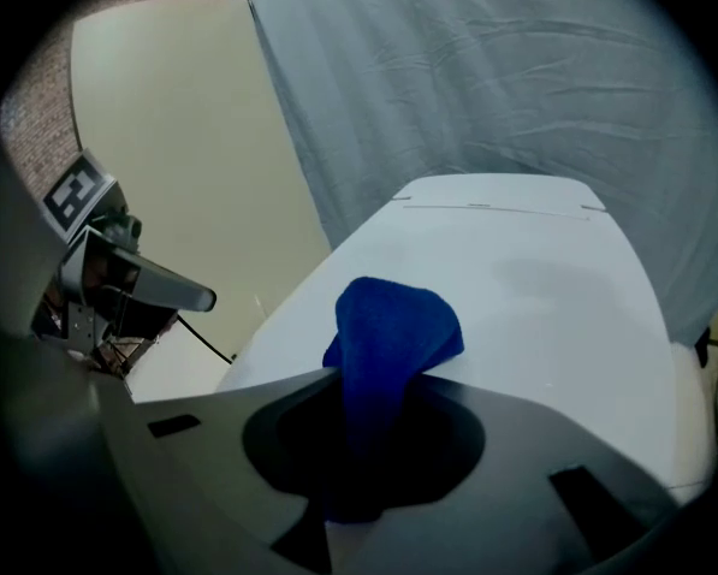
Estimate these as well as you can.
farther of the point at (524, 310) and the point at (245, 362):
The point at (245, 362)
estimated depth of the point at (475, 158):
363 mm
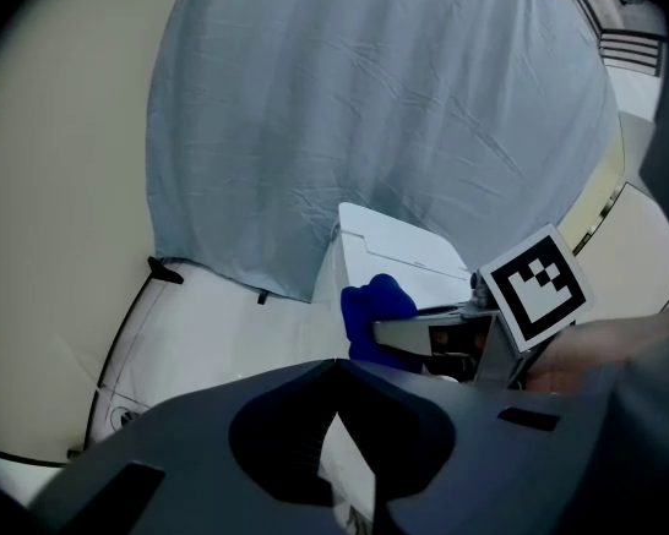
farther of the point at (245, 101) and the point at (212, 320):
The point at (212, 320)
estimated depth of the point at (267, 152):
445 mm
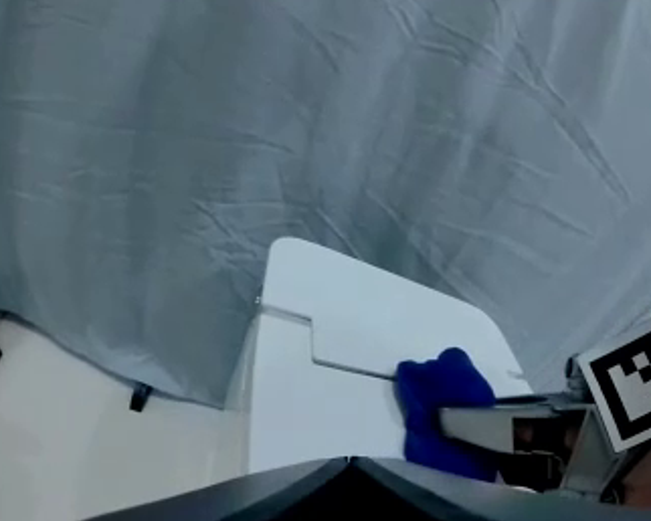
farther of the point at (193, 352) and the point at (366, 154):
The point at (193, 352)
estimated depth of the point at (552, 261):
517 mm
